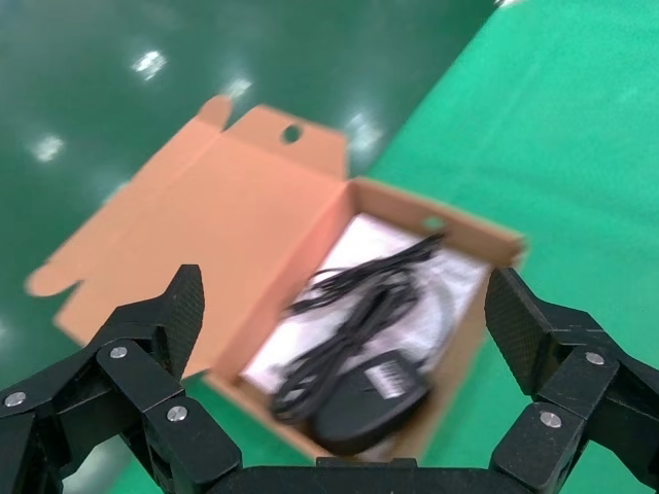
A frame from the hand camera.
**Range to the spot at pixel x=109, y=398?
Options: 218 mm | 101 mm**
101 mm

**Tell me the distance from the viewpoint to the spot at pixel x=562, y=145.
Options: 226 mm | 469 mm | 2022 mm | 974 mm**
469 mm

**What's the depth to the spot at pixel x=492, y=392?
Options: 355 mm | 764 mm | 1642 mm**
355 mm

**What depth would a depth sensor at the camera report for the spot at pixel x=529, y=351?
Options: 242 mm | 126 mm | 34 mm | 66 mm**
126 mm

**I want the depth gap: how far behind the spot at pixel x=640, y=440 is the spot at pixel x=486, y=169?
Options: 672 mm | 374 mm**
374 mm

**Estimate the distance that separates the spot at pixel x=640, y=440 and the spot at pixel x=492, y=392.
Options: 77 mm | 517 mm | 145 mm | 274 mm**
274 mm

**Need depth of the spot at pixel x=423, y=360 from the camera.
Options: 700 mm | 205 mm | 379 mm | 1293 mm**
379 mm

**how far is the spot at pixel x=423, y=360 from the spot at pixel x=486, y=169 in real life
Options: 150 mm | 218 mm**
218 mm

